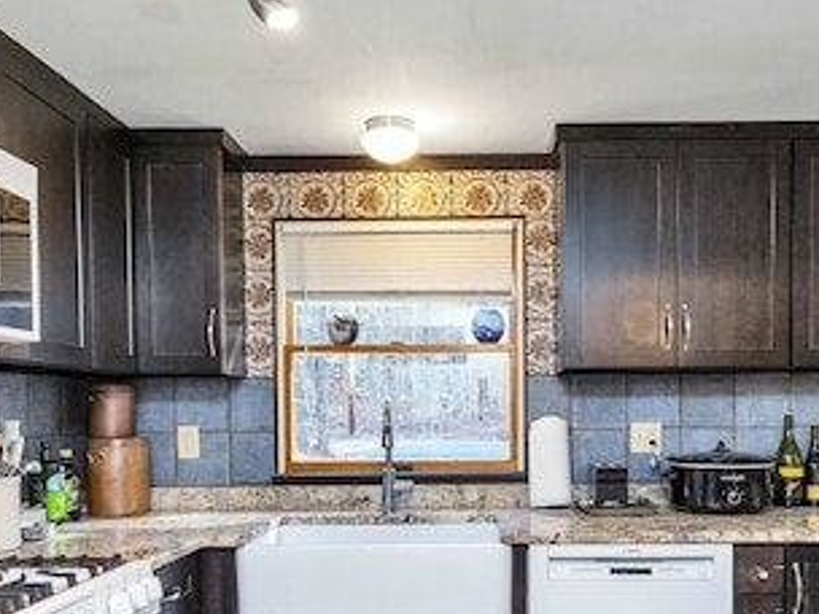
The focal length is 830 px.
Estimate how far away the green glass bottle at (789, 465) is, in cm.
297.5
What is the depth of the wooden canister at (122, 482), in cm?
289.6
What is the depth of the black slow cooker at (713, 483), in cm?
270.7
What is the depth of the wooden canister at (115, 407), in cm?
294.1
